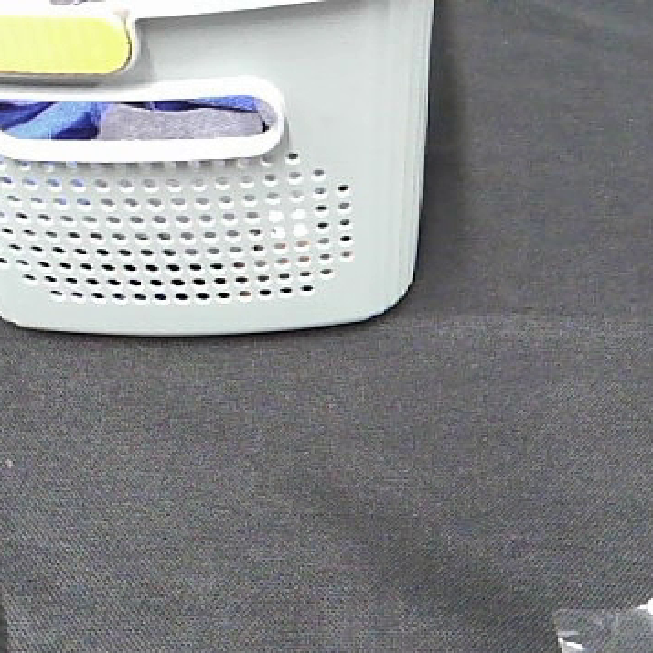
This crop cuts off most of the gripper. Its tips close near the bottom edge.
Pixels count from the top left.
The left-right offset of the towel at (171, 123) with respect to the end effector is 7.7cm to the left.
